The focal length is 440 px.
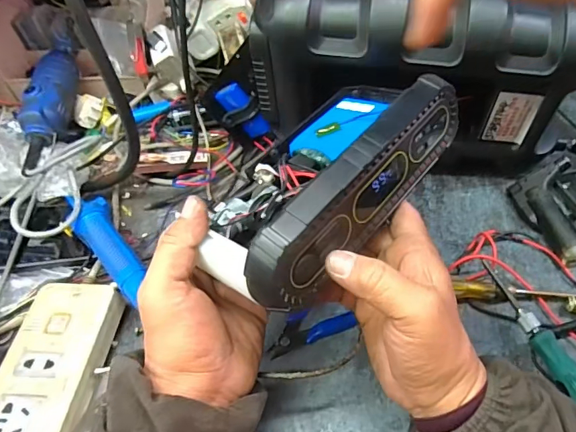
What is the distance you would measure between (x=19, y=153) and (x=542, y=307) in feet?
1.915

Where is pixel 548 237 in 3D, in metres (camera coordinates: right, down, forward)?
(0.279, 0.023, 0.439)

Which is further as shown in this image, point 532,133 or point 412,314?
point 532,133

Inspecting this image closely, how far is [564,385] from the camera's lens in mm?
337

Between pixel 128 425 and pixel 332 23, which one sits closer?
pixel 128 425

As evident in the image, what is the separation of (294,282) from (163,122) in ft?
1.359

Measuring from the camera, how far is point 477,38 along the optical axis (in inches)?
14.28

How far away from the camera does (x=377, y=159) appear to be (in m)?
0.291

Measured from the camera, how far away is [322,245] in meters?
0.279

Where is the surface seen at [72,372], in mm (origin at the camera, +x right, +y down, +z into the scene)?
(-168, 124, 385)

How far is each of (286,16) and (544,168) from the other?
326 mm

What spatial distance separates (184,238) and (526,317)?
0.992 feet

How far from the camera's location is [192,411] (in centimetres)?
26.2

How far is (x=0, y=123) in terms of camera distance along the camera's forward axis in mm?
626

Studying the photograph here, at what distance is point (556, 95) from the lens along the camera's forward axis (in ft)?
1.284

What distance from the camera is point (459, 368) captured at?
25.4cm

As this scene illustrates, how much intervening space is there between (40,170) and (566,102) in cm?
67.9

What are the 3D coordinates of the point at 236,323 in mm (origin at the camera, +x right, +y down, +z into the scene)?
(-34, 76, 325)

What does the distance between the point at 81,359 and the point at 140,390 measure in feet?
0.505

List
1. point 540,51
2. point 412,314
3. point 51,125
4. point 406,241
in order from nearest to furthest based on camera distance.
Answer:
point 412,314, point 406,241, point 540,51, point 51,125

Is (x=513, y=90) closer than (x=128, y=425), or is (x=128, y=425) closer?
(x=128, y=425)

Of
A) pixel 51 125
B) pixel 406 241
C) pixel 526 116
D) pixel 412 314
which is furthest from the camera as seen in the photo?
pixel 51 125

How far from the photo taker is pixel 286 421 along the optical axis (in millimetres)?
373
